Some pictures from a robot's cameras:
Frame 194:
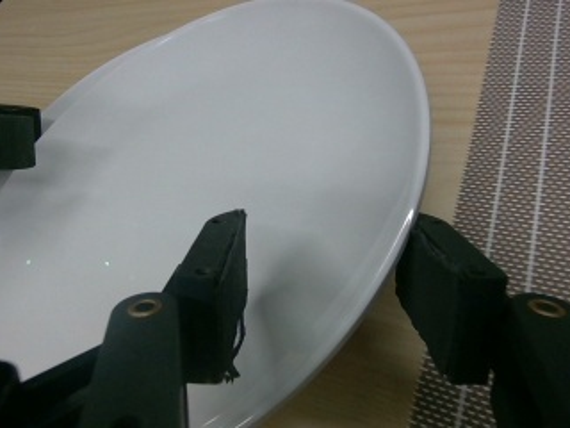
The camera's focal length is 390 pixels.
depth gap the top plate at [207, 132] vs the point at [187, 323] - 4.6 in
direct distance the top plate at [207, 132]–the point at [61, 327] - 4.2 in
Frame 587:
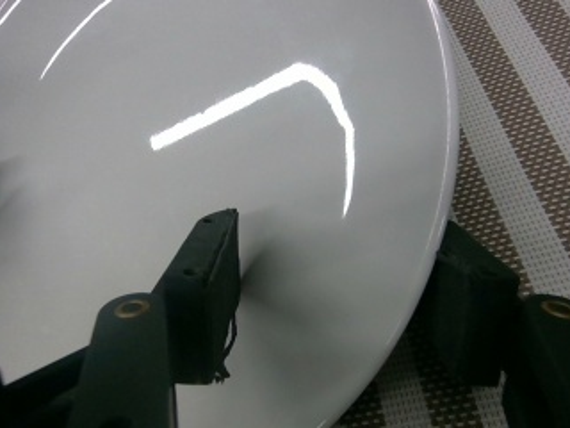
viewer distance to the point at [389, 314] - 3.0 in
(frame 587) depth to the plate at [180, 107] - 5.3 in
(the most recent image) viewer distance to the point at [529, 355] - 2.4 in
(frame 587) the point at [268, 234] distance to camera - 3.8 in
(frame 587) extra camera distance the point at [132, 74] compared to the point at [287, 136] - 2.1 in
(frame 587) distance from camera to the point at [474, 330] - 2.7 in
